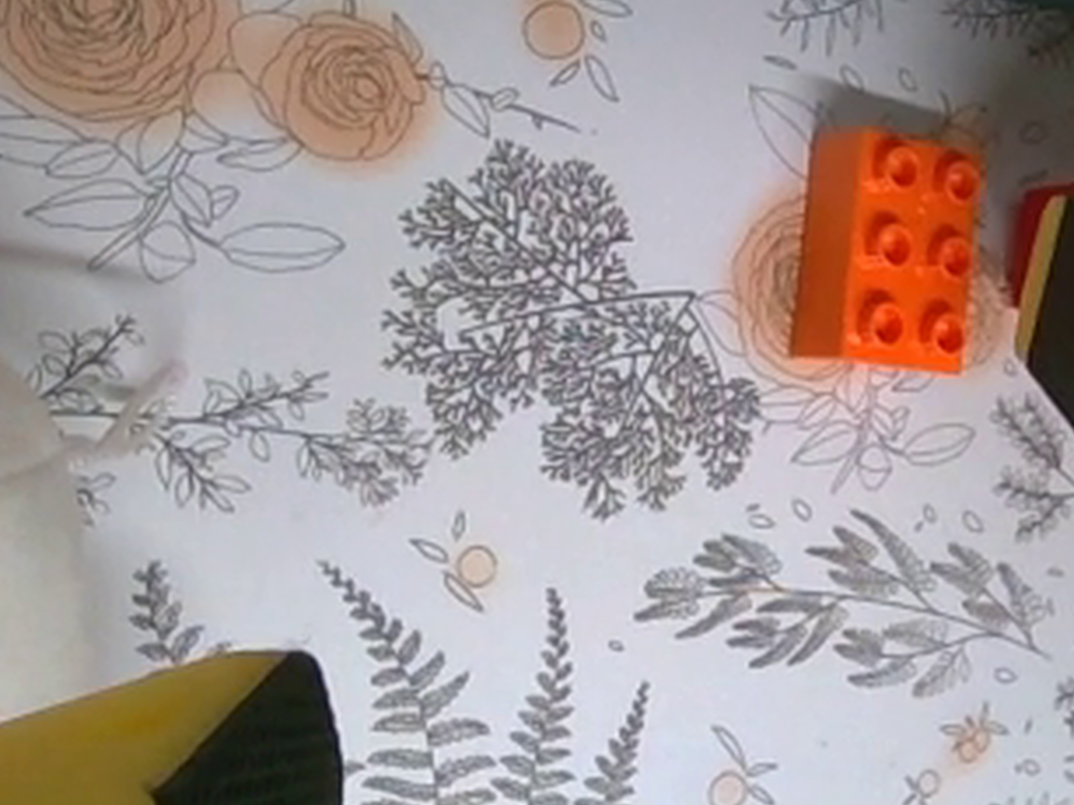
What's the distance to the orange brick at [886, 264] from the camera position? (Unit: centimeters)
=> It's about 27.5 cm away.
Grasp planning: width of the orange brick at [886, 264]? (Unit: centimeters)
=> Something like 3.6 cm.
